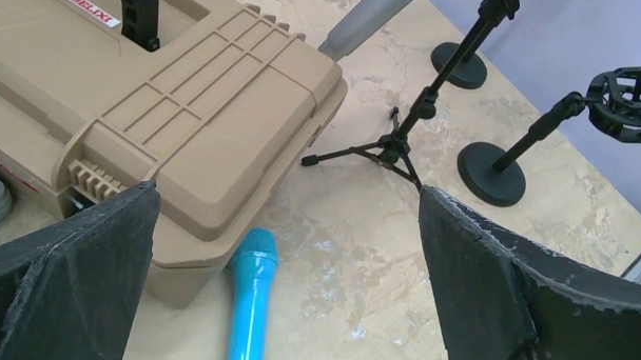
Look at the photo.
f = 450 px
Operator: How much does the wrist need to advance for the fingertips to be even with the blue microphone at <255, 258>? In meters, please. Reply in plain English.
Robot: To be level with the blue microphone at <255, 258>, the gripper must still advance 0.120 m.
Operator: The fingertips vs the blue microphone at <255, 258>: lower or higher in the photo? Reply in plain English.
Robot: The fingertips are higher in the photo.
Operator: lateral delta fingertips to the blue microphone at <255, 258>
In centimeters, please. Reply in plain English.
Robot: Measured left/right from the fingertips, the blue microphone at <255, 258> sits 5.0 cm to the left.
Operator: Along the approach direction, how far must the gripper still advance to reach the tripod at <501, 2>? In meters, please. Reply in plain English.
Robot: To be level with the tripod at <501, 2>, the gripper must still advance 0.281 m.
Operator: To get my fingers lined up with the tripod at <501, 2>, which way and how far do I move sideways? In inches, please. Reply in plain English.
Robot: To line the gripper up with the tripod at <501, 2>, it needs to move 7.2 in to the right.
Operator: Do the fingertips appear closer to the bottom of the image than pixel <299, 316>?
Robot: No.
